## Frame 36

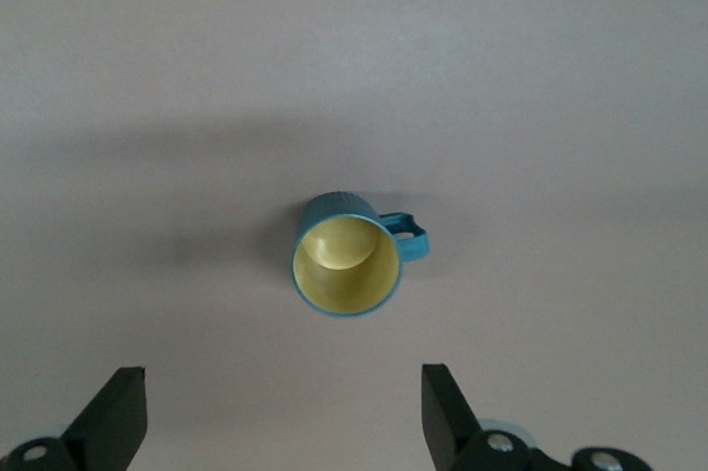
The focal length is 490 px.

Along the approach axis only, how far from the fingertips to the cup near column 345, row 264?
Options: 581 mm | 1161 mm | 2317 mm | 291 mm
291 mm
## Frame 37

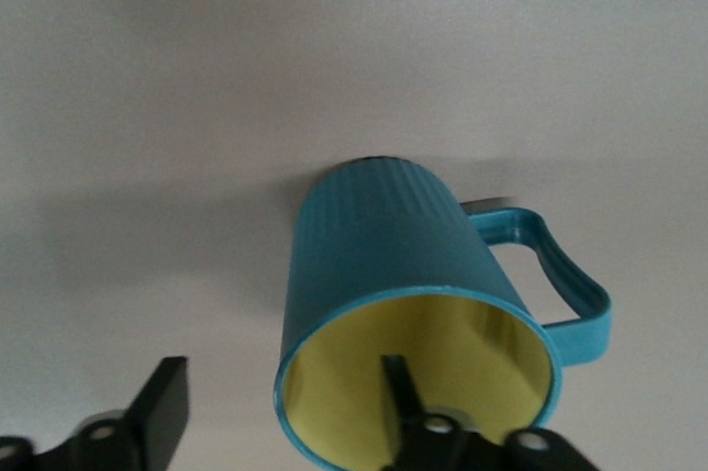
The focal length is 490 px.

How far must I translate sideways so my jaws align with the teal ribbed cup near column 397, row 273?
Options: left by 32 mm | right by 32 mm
right by 32 mm
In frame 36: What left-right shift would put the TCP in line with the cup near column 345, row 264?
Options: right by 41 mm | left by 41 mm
right by 41 mm
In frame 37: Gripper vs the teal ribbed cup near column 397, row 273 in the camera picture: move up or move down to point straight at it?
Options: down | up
up
